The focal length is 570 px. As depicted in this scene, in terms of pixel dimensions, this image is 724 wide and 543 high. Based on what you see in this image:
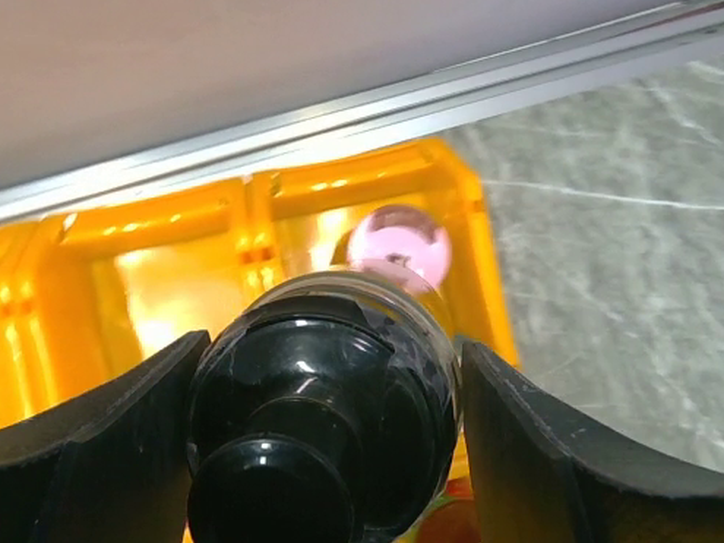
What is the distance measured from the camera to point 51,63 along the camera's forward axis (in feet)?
0.912

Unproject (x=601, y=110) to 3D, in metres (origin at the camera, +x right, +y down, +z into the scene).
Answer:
(0.166, -0.112, 0.397)

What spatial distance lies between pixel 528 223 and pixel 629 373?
12.2 centimetres

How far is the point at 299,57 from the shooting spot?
13.55 inches

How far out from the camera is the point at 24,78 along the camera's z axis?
0.284 m

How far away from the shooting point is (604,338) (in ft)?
1.253

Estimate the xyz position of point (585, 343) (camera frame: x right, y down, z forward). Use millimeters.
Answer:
(150, 48, 381)

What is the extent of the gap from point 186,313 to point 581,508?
0.325 meters

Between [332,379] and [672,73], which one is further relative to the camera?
[672,73]

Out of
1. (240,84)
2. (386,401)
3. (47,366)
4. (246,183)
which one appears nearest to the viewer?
(386,401)

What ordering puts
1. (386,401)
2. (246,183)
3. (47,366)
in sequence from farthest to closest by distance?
(246,183) > (47,366) > (386,401)

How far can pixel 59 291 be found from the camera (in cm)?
30.6

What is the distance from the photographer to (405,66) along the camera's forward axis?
402 mm

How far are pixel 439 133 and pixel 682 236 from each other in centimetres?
18.2

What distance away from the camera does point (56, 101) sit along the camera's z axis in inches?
12.42

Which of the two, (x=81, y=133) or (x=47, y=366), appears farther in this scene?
(x=81, y=133)

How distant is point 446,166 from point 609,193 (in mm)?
141

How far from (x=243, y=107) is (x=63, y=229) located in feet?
0.470

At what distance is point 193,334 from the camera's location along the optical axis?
0.143 meters

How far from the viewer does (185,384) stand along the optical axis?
121 mm

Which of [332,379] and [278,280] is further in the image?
[278,280]

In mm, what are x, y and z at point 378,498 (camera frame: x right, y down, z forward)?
(3, 44, 110)
